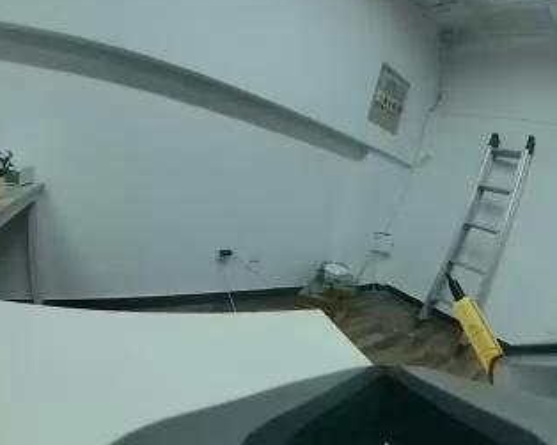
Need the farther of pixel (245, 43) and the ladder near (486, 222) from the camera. The ladder near (486, 222)
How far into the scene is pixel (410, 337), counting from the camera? 180.7 centimeters
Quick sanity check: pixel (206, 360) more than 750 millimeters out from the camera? No
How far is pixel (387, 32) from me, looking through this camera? 193.1 centimeters
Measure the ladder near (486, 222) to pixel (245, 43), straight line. 226.3 centimeters
